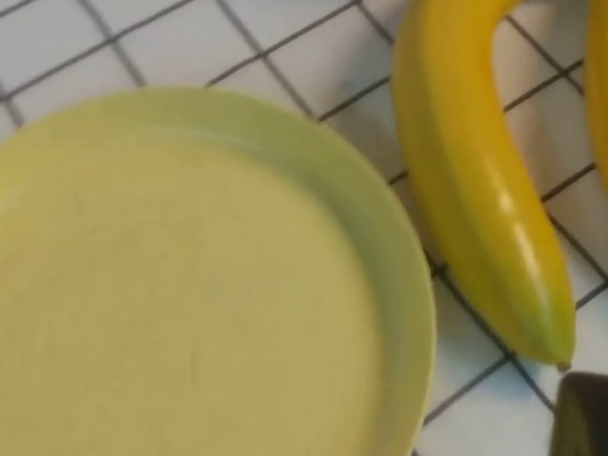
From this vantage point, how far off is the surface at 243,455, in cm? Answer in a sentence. The surface at 243,455 has a depth from the camera of 29.8 cm.
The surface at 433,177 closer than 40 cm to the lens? yes
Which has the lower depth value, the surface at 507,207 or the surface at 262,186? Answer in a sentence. Of the two, the surface at 507,207 and the surface at 262,186, the one nearest the camera is the surface at 507,207.
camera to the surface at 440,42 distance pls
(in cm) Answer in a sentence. From the viewpoint of this photo, the surface at 440,42 is 32.3 cm away.
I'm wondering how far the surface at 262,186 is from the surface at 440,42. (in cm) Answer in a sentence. distance from the surface at 440,42 to the surface at 262,186 is roughly 8.5 cm
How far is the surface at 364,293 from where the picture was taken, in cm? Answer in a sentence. The surface at 364,293 is at a depth of 32.1 cm.
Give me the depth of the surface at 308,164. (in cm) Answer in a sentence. In this image, the depth of the surface at 308,164 is roughly 34.3 cm.
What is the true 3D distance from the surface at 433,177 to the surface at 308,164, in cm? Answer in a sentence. The distance separating the surface at 433,177 and the surface at 308,164 is roughly 5.5 cm.
